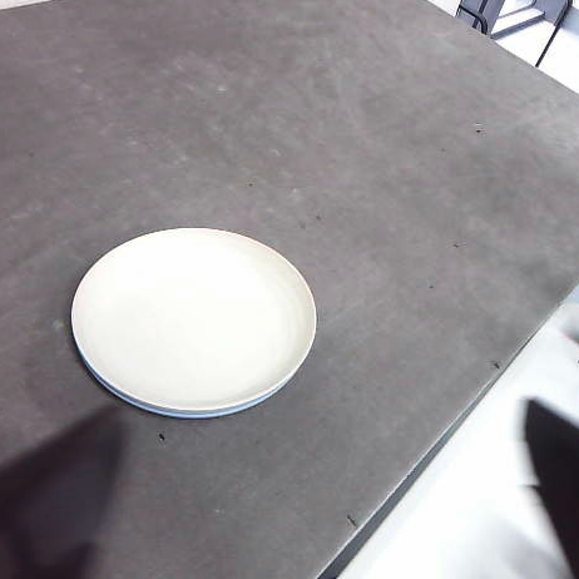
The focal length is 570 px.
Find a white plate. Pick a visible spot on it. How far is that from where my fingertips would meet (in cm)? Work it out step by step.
Where the fingertips would meet: pixel (329, 415), depth ≈ 12.3 cm
White plate: pixel (194, 318), depth ≈ 51.4 cm
Forward = object depth - fingertip depth = 51.4 - 12.3 = 39.1 cm
Right of the fingertips ≈ -11.9 cm
Down from the fingertips ≈ 0.7 cm
Total distance = sqrt(forward^2 + right^2 + down^2) = sqrt(39.1^2 + (-11.9)^2 + 0.7^2) = 40.9 cm
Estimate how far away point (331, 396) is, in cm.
49.8
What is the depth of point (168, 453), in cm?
43.4
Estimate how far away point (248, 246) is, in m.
0.571
